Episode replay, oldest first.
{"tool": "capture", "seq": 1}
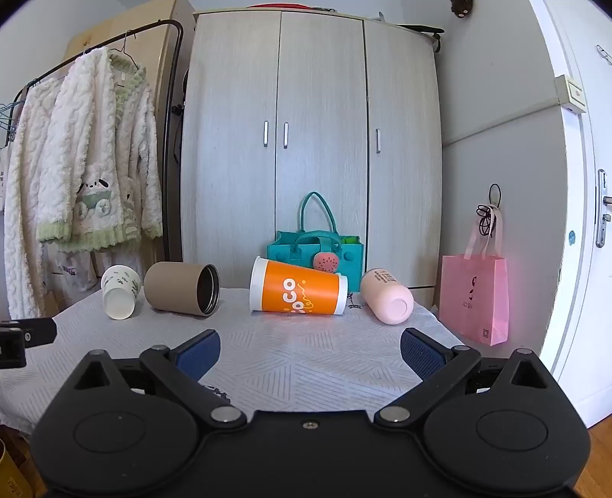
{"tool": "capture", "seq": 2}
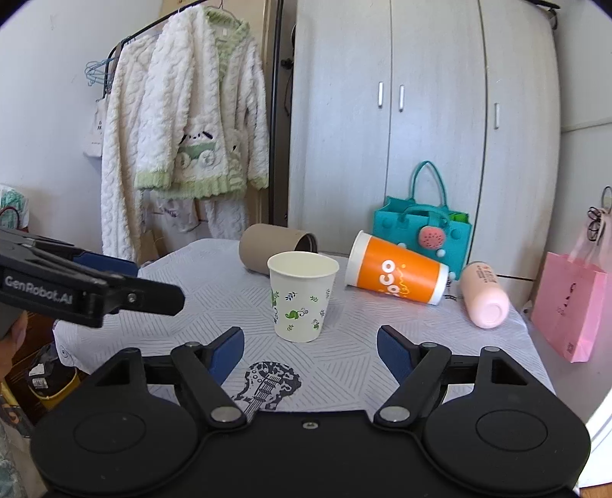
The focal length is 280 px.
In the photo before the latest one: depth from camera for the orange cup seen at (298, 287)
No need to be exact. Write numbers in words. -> Thirty-nine centimetres
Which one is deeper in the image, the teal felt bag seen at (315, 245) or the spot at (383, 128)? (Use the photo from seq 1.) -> The spot at (383, 128)
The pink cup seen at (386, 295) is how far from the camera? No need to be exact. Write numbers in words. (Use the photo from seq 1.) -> Thirty-seven centimetres
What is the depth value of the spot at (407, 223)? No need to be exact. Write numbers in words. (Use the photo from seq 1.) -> One hundred eleven centimetres
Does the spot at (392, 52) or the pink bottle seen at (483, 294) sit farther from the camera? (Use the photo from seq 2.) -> The spot at (392, 52)
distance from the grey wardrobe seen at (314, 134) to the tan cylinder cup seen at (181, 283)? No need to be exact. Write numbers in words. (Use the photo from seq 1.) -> Eighty-two centimetres
